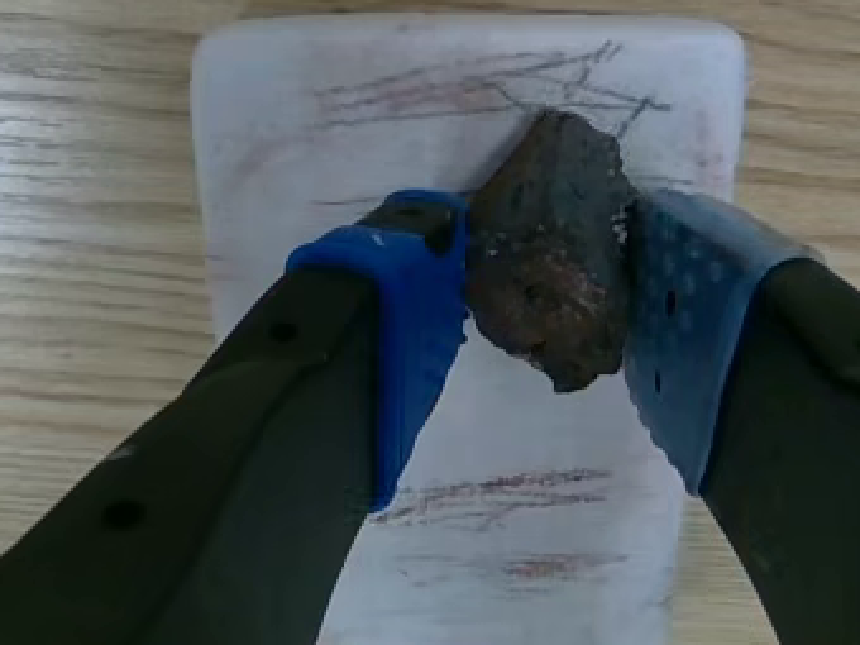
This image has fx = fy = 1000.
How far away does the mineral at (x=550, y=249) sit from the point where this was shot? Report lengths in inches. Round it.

5 in

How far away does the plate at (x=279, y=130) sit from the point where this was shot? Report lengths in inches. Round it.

4 in

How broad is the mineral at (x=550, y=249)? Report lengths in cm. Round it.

2 cm

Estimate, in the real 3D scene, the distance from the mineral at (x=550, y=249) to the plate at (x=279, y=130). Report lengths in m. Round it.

0.04 m

